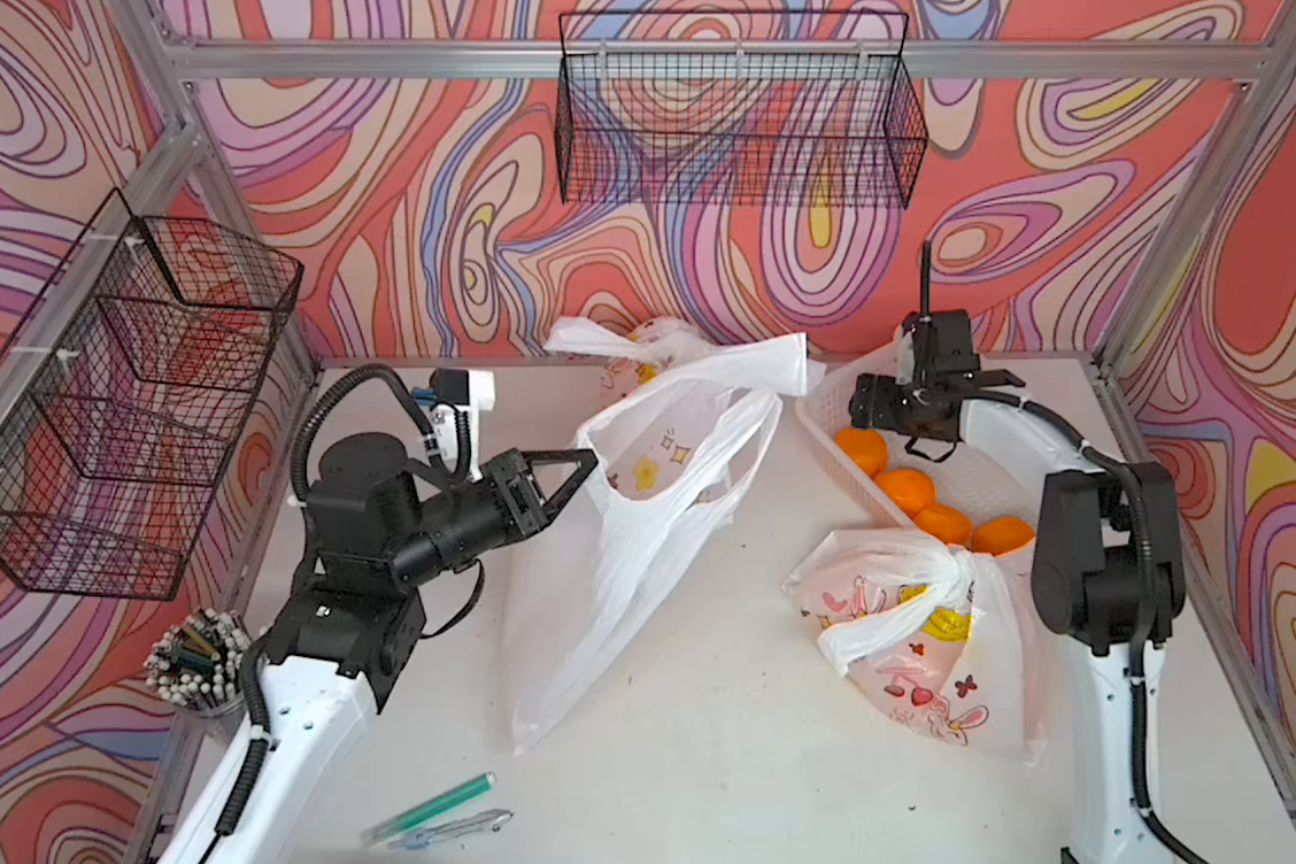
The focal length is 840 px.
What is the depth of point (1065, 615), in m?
0.641
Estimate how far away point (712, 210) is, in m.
1.095
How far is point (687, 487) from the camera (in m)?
0.627
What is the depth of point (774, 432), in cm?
60.6
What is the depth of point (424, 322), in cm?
121.6
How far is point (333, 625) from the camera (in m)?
0.544
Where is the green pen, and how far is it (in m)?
(376, 830), 0.812 m
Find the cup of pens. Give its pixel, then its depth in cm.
(191, 654), 77.1 cm
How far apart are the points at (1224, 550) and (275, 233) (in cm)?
125.5
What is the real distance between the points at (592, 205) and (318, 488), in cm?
64.5
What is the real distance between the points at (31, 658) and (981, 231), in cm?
114.4
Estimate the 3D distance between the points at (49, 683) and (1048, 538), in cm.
87.1
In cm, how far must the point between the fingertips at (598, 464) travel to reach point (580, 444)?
2.4
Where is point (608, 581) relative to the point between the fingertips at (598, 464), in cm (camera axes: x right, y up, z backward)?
1.1, -9.2, 3.6
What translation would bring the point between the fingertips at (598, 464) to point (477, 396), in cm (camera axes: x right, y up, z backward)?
-9.0, 5.4, 4.7
